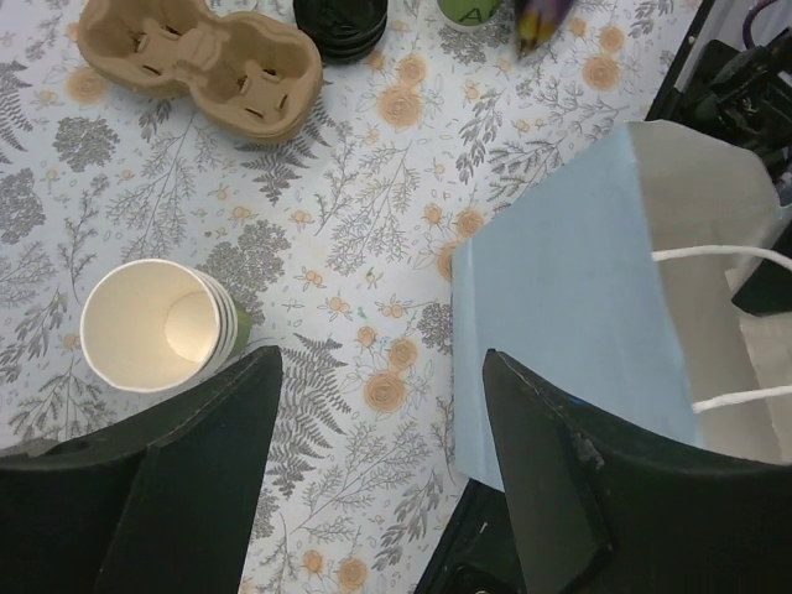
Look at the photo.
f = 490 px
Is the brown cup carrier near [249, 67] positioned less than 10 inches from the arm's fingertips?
no
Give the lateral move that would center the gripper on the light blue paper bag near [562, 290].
99 millimeters right
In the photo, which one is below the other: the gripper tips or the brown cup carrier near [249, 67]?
the gripper tips
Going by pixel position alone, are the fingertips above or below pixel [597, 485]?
above
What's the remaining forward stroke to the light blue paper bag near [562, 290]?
96 millimeters
